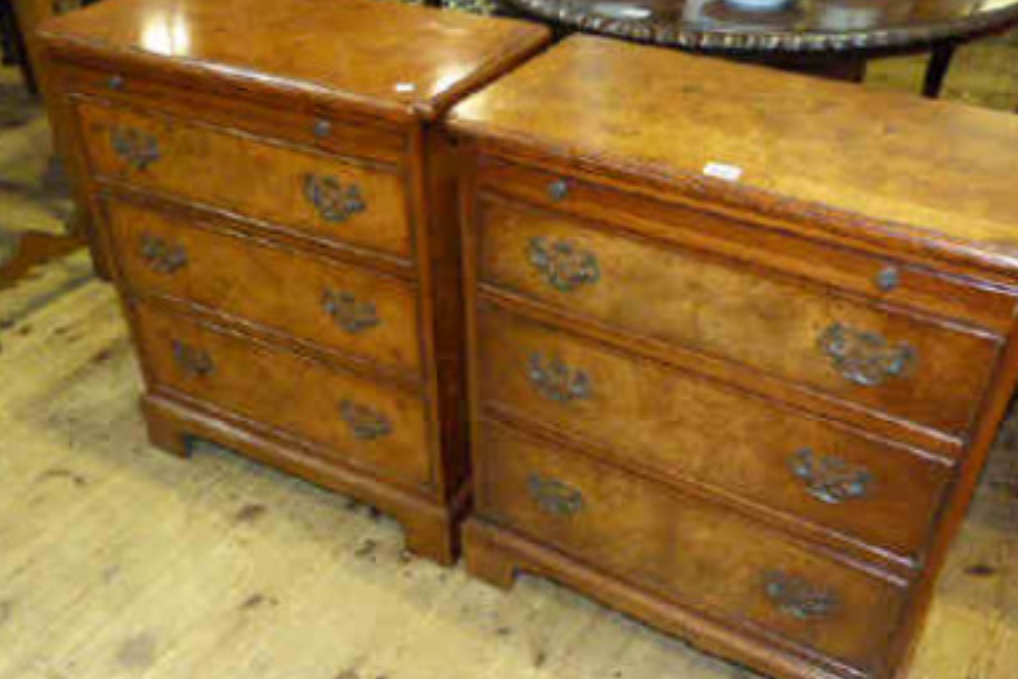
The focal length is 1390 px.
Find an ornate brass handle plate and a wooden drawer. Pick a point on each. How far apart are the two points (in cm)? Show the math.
Ornate brass handle plate: pixel (864, 355), depth ≈ 121.0 cm
Wooden drawer: pixel (771, 243), depth ≈ 119.6 cm
Offset in the image plane ≈ 12.7 cm
Depth offset = 121.0 - 119.6 = 1.4 cm
Straight-line distance = √(offset in the image plane² + depth offset²) = √(12.7² + 1.4²) = 12.8 cm
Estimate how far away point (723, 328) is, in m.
1.272
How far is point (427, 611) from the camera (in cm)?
164.7
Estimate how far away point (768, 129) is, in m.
1.269
